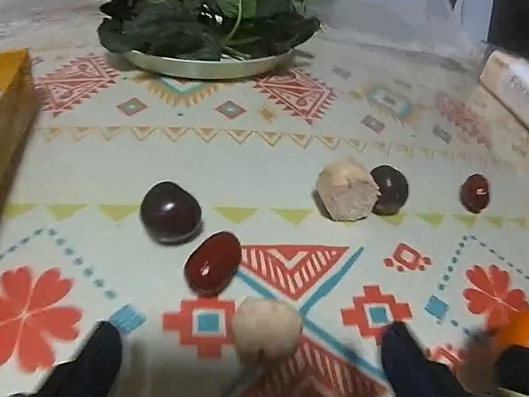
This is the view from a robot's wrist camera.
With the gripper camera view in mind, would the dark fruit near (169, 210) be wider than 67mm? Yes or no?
no

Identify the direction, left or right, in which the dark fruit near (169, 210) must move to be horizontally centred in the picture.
right

